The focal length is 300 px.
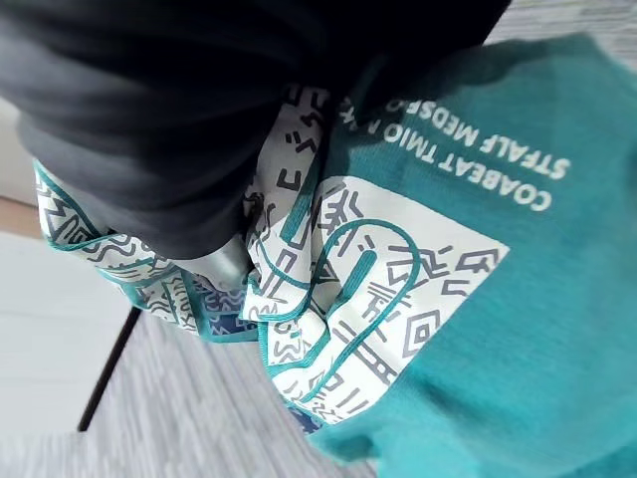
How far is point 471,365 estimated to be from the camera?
7.0cm

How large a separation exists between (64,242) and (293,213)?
64 mm

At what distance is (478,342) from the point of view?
0.068 meters

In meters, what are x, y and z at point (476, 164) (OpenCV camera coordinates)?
(0.036, -0.019, 0.065)

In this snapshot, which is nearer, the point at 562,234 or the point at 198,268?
the point at 562,234

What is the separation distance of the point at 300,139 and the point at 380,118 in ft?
0.062

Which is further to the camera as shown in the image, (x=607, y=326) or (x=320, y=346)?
(x=320, y=346)

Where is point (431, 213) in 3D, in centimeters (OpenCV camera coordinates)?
(2.7, -0.8, 6.6)

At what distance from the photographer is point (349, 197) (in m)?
0.071

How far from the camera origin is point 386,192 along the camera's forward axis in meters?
0.068

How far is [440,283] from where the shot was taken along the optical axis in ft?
0.225

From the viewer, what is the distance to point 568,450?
0.226ft

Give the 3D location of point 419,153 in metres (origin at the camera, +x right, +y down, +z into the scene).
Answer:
(0.024, -0.022, 0.067)

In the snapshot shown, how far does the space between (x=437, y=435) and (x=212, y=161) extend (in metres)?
0.089

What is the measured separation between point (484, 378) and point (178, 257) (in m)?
0.079

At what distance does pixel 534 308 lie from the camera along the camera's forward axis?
0.207 ft

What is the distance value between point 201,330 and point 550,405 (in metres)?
0.114

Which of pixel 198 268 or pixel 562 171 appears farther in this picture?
pixel 198 268

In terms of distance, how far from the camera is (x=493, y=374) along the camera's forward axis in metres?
0.068

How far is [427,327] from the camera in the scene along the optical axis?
72 millimetres

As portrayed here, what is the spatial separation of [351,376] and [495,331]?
0.038m
